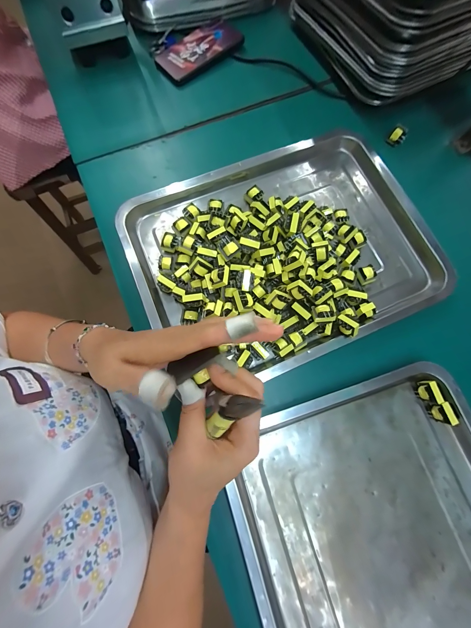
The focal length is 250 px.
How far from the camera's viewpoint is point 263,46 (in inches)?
19.44

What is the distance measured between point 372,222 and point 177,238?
285 mm

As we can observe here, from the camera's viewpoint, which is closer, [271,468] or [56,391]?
[56,391]

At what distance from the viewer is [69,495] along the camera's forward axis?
0.671 feet

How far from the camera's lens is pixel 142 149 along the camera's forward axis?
0.393 m

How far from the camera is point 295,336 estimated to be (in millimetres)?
304

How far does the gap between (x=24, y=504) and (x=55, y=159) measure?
76.3 centimetres

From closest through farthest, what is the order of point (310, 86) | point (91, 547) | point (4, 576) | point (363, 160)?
point (4, 576) → point (91, 547) → point (363, 160) → point (310, 86)

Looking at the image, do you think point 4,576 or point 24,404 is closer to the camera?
point 4,576

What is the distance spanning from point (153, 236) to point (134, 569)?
354mm

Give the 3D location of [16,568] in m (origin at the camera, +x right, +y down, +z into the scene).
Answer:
(-0.132, 0.153, 0.158)

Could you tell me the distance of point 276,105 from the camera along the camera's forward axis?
0.424m

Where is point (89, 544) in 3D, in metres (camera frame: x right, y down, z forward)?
(-0.111, 0.176, 0.199)

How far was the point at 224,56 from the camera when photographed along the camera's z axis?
0.435 metres

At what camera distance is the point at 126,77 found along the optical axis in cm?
46.7

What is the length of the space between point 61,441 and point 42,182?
786 mm

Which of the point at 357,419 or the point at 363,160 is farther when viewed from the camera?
the point at 363,160

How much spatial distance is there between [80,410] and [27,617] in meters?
0.133

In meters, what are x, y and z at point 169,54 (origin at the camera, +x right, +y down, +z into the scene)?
(-0.115, -0.459, 0.434)

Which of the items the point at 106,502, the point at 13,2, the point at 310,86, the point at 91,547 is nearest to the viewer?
the point at 91,547

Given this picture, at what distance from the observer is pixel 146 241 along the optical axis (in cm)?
35.0

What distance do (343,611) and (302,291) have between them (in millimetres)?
322

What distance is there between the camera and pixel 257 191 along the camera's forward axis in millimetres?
353
